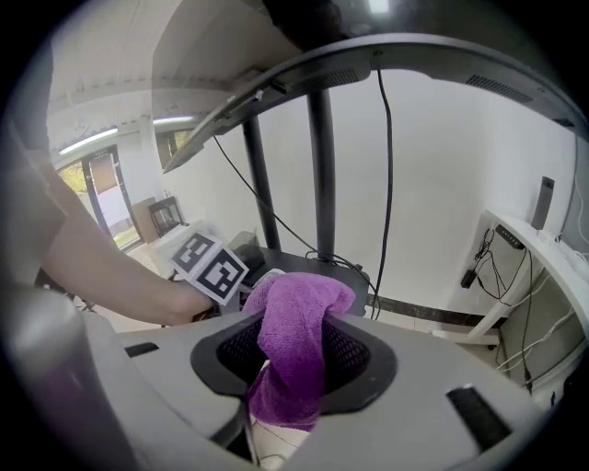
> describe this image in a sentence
A fisheye wrist view shows a purple cloth held in a gripper, with a person's arm, a marker cube and a large screen on a stand in a white room.
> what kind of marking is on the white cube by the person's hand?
black and white square fiducial-style markers
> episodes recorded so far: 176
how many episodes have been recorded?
176 episodes
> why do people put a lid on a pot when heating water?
The lid traps heat, so the water boils faster and uses less energy.
> Can you measure the bunched purple cloth seen at (296,317) to the surface at (405,319)? Answer in centimeters.
It comes to 106.0 cm.
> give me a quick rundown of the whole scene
It's a bright indoor room with white walls, seen through a fisheye lens, with a purple cloth at the gripper in front. A person's arm reaches in from the left near a cube with black and white markers. Behind are a big screen on dark posts, hanging cables, and a white desk on the right.
> Which is farther out, the surface at (415,235) or the bunched purple cloth seen at (296,317)?
That would be the surface at (415,235).
